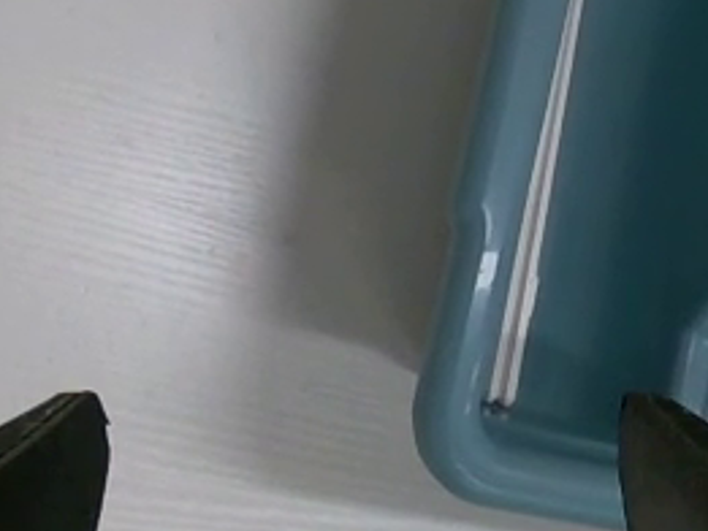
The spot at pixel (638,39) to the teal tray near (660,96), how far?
As the crow flies, the spot at pixel (638,39) to the teal tray near (660,96) is 1.1 in.
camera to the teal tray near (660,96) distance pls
The teal tray near (660,96) lies at roughly 17.3 in from the camera.
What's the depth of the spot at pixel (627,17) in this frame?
The depth at the spot at pixel (627,17) is 17.6 in.
